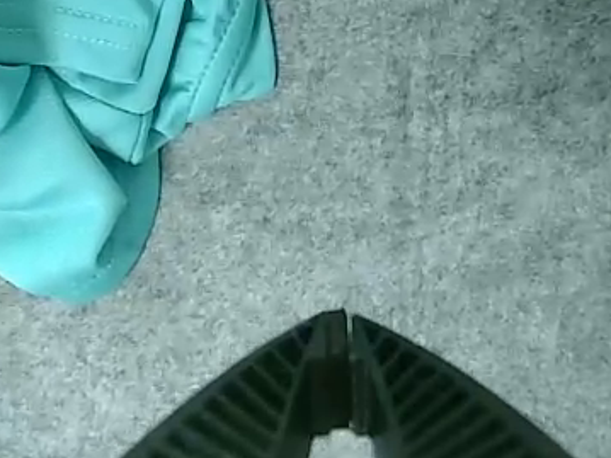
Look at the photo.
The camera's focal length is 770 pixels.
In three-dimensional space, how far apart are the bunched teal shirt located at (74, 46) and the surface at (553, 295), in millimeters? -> approx. 161 mm
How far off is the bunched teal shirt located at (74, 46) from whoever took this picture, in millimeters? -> approx. 224 mm
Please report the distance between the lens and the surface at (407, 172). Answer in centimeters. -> approx. 24.2 cm
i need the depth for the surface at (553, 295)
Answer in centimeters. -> approx. 23.8 cm
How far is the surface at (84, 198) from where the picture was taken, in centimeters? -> approx. 23.4 cm
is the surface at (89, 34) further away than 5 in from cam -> yes
